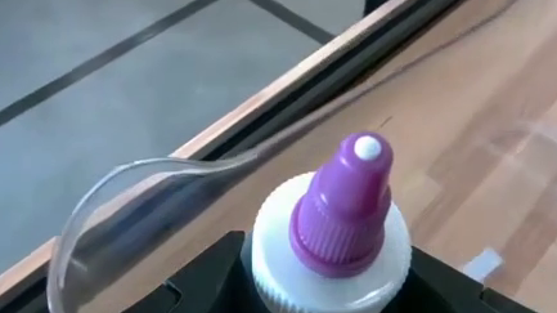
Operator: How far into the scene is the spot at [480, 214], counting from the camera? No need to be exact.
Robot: 21 cm.
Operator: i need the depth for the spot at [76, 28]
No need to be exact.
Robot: 175 cm.
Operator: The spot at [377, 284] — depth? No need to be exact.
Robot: 7 cm.
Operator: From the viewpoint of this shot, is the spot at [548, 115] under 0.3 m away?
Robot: Yep.
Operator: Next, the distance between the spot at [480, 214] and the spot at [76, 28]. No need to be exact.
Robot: 189 cm.
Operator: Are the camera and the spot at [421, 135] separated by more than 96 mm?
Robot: Yep.
